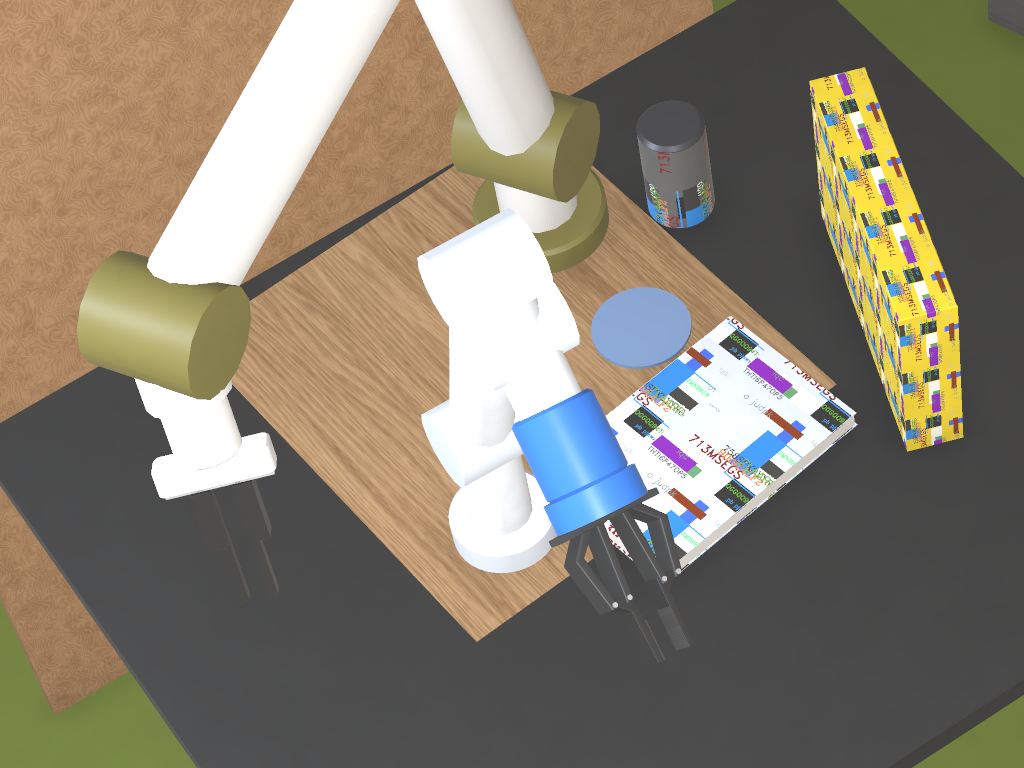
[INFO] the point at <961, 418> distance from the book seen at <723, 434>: 0.22 m
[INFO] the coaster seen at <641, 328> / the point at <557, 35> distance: 0.57 m
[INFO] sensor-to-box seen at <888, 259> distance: 2.95 m
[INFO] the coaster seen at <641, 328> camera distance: 3.19 m
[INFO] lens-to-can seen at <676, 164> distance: 3.18 m
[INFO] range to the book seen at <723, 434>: 3.08 m
